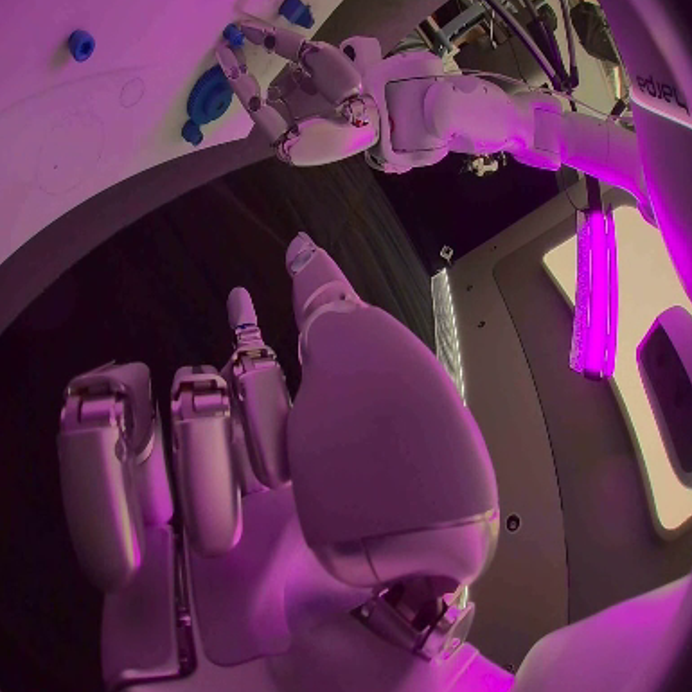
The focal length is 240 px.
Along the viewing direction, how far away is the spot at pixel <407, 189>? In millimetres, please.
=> Around 2598 mm
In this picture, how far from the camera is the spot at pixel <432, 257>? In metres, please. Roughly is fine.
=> Around 3.13 m
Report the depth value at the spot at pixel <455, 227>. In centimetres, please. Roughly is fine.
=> Around 281 cm
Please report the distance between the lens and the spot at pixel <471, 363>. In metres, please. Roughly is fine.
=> Around 2.17 m
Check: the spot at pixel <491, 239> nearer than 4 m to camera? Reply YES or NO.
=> YES
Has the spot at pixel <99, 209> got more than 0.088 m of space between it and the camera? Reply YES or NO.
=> YES
